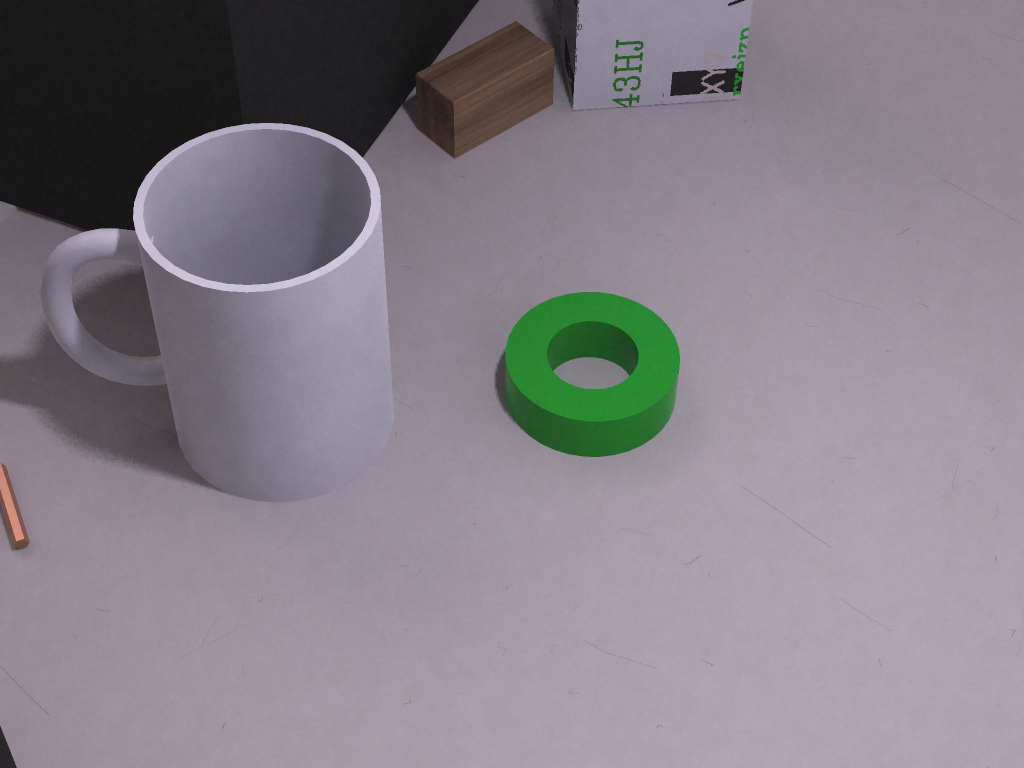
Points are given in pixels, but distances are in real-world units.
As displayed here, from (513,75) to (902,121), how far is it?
162 millimetres

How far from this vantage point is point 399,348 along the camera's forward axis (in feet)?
2.142

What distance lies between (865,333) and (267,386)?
0.752 feet

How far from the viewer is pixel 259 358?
55.2cm

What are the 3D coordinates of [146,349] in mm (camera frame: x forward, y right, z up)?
(652, -132, 13)

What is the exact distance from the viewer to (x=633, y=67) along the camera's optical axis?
0.727 m

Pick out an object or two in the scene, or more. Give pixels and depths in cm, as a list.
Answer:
- block [485,89]: 70.7 cm
- mug [258,351]: 54.9 cm

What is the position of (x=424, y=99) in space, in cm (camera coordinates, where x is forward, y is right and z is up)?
(71.5, -3.5, 11.3)

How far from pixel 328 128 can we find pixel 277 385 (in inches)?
5.90

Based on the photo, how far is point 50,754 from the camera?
0.543 metres

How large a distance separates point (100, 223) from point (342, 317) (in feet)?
0.557

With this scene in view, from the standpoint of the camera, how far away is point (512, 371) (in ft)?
2.036

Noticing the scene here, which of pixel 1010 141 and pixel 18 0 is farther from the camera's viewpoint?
pixel 1010 141

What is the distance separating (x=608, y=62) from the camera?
2.373 feet

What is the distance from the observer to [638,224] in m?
0.697

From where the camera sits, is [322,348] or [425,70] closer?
[322,348]

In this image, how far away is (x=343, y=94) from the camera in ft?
2.230

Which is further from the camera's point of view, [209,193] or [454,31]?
[454,31]
